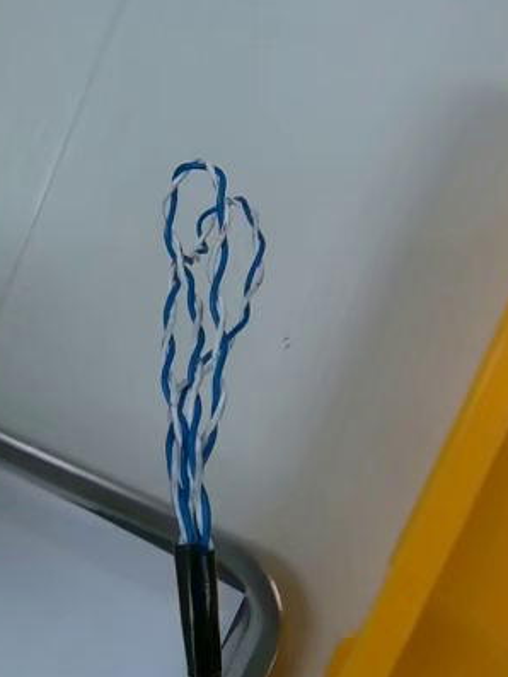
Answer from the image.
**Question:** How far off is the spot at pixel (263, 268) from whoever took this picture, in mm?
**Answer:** That's 322 mm.

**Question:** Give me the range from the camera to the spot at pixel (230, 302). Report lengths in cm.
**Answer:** Around 32.3 cm.

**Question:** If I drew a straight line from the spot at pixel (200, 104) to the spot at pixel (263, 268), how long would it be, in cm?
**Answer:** Straight line: 8.5 cm.

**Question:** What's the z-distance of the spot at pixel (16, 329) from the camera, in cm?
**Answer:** The depth is 33.2 cm.

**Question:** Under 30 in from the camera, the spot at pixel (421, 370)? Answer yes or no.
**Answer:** yes

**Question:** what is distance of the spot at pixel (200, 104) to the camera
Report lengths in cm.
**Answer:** About 33.1 cm from the camera.

